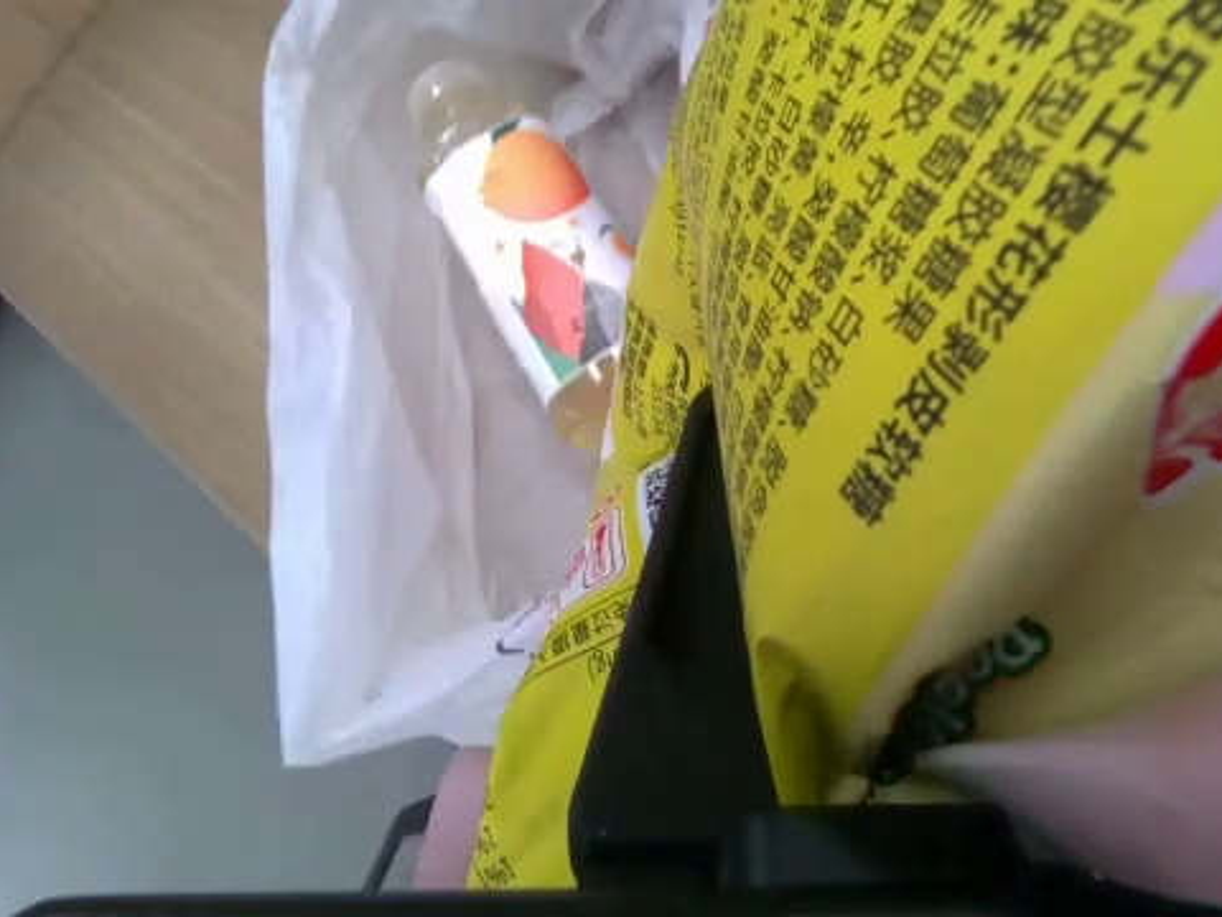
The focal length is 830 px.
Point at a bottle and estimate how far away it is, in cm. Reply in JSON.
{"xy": [535, 233], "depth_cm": 33.9}
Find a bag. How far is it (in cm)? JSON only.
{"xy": [428, 475], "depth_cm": 32.3}
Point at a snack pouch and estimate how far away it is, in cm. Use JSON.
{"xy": [1078, 268], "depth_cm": 5.2}
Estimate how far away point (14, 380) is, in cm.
131.3
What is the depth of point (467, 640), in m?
0.281
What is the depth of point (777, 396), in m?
0.072
